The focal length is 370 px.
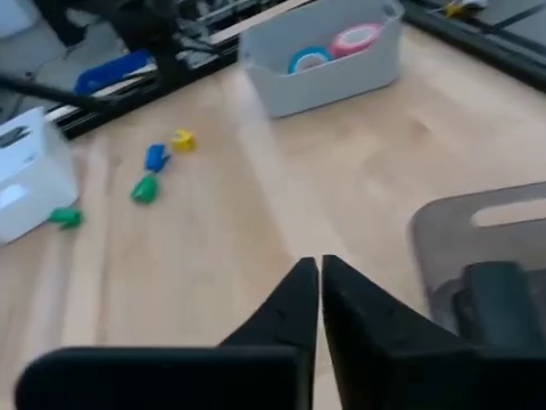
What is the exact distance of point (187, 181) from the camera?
0.465 meters

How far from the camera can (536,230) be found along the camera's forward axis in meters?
0.221

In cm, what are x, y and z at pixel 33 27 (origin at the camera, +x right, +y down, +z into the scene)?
(-272.5, -201.4, 424.2)

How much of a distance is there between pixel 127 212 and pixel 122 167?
109mm

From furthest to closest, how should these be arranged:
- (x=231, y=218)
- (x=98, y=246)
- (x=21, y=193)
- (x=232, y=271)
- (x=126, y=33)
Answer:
1. (x=126, y=33)
2. (x=21, y=193)
3. (x=98, y=246)
4. (x=231, y=218)
5. (x=232, y=271)

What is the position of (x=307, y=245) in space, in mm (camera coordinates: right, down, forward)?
(32, 37, 334)

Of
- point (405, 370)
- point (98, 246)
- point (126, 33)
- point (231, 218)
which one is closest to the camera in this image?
point (405, 370)

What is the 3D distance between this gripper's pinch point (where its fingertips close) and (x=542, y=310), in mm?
209

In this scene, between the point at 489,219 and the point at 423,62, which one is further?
the point at 423,62

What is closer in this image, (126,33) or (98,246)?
(98,246)

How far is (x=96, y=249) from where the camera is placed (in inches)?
17.00

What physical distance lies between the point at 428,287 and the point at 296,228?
13.7 cm

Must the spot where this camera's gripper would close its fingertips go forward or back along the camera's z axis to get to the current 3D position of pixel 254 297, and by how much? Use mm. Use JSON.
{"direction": "forward", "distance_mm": 206}

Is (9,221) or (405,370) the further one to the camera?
(9,221)

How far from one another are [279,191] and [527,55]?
304 mm

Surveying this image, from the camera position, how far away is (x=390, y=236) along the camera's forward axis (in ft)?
1.020

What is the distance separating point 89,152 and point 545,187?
2.023 ft

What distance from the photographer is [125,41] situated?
0.591 meters

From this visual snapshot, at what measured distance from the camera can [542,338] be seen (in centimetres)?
17.4

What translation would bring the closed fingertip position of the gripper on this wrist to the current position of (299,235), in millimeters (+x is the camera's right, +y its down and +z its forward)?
(12, 9, 237)

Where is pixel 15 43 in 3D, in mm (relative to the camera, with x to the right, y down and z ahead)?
(-2865, -1791, 4148)

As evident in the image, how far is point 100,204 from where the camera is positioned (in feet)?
1.619

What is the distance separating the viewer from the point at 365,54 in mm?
425

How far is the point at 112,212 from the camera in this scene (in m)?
0.472

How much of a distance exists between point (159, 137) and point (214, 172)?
162 millimetres

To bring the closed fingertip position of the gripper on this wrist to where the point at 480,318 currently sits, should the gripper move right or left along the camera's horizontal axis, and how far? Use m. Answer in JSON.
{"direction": "right", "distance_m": 0.096}

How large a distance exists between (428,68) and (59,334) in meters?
0.510
